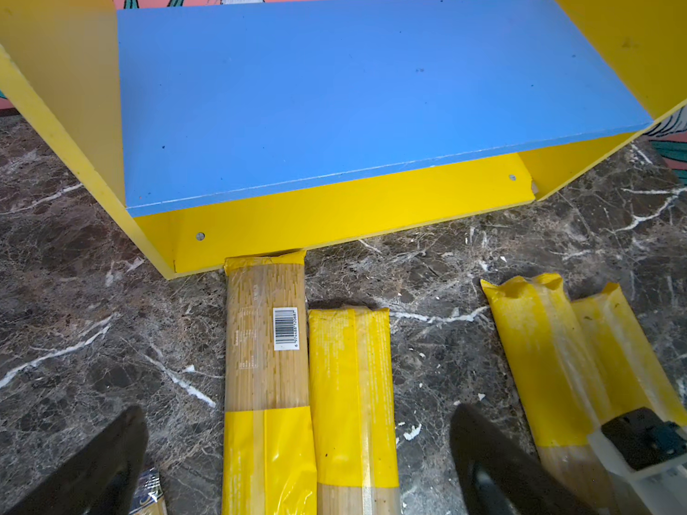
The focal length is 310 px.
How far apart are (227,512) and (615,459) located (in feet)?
1.011

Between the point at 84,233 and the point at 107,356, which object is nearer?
the point at 107,356

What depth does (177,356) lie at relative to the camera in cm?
29.3

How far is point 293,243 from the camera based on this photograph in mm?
357

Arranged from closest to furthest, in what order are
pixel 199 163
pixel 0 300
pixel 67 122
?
1. pixel 67 122
2. pixel 199 163
3. pixel 0 300

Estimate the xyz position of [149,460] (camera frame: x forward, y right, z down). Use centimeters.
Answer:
(25.9, -17.4, 17.0)

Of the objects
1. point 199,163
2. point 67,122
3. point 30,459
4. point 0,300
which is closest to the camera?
point 67,122

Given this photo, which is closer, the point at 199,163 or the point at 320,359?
the point at 199,163

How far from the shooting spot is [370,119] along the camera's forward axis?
27.1 centimetres

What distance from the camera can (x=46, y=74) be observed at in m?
0.117

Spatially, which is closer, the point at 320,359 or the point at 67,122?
the point at 67,122

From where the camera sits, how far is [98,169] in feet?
0.514

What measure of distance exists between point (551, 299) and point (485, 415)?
0.460 ft

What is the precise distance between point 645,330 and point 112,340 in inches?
24.05

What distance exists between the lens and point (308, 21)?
0.982 ft

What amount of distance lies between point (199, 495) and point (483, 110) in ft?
1.353

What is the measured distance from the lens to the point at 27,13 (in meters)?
0.109

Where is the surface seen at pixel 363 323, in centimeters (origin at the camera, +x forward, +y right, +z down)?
(32.3, 1.8, 6.2)

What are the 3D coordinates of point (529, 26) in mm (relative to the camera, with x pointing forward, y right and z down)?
(373, 204, -243)

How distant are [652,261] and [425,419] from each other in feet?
1.284

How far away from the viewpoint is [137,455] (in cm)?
8.4

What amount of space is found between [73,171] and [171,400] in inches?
8.54

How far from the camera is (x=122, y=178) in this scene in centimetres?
19.5
